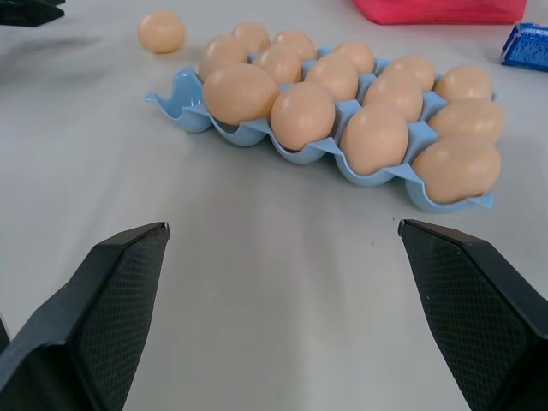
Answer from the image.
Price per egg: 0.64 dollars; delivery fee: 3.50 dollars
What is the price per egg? 0.64 dollars
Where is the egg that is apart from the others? It is on the table, next to the blue egg tray.
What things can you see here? Brown eggs, a light blue egg tray, a red item, a blue packet and black gripper fingers on a pale table.
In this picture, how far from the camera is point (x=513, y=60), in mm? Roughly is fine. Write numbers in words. Three hundred sixty-six millimetres
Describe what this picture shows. A gripper with two black fingers is over a pale grey surface, facing a blue tray of brown eggs, with one loose egg and a few other items near the far edge.
